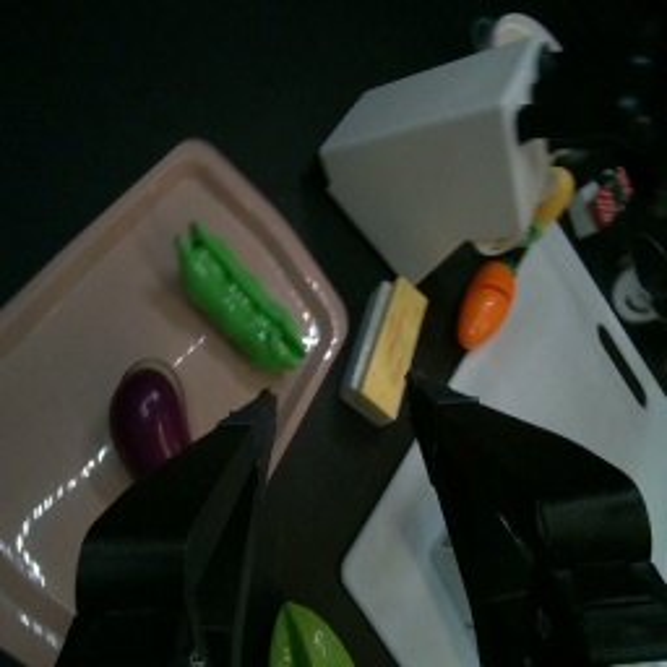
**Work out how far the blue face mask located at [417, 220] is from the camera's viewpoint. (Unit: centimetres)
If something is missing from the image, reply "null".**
null

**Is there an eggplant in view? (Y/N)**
Y

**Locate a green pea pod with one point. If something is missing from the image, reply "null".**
[248, 293]

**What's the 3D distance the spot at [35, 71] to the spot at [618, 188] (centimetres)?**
approx. 52.8 centimetres

